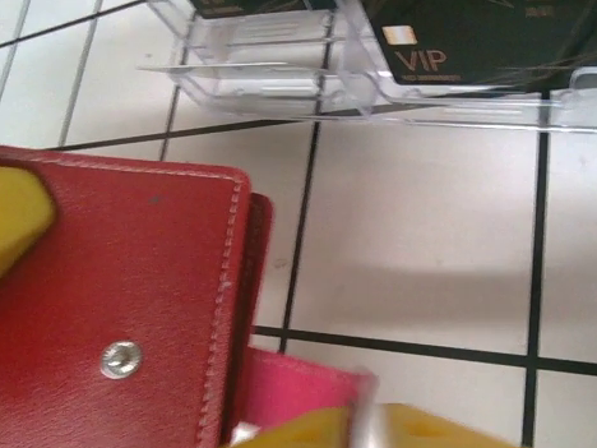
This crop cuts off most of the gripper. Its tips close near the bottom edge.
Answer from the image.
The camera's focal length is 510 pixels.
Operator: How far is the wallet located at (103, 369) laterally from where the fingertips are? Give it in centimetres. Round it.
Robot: 6 centimetres left
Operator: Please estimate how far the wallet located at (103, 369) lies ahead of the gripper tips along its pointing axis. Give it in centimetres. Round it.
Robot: around 3 centimetres
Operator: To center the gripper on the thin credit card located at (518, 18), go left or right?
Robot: right
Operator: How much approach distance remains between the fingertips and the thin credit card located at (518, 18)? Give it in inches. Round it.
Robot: around 4 inches
